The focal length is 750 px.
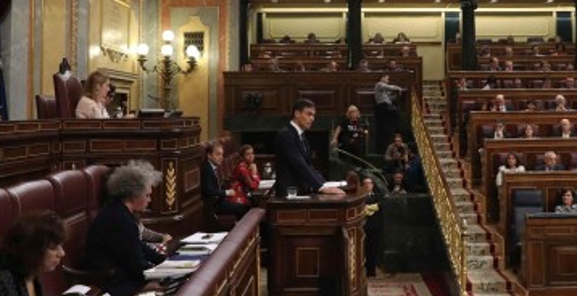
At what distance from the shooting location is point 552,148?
8007 mm

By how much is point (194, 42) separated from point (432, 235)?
20.5 ft

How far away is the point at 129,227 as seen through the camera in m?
3.11

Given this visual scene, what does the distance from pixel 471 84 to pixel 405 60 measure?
1190 mm

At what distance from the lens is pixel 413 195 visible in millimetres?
8546

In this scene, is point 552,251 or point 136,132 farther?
point 552,251

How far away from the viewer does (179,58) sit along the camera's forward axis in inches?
502

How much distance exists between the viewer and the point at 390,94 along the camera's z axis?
1034cm

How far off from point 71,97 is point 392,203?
4.25 metres

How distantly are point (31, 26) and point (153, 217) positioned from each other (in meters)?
3.40

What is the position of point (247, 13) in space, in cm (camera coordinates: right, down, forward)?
(-74, -247, 1391)

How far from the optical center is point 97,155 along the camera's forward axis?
4842 millimetres

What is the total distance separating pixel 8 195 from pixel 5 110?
12.0 ft

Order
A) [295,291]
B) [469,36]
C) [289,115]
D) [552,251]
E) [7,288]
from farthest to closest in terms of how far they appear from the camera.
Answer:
[469,36], [289,115], [552,251], [295,291], [7,288]

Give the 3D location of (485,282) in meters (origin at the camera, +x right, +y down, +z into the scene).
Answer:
(1.84, 1.26, 6.83)

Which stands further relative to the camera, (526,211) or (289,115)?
(289,115)

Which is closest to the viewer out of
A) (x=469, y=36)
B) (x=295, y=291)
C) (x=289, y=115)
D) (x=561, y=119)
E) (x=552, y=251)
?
(x=295, y=291)

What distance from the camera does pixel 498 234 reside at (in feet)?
24.6

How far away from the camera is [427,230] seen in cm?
847

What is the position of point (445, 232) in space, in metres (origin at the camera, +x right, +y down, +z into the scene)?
(1.59, 0.86, 7.46)

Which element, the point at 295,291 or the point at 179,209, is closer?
the point at 295,291

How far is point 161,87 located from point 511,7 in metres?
7.59

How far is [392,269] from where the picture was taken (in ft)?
27.8
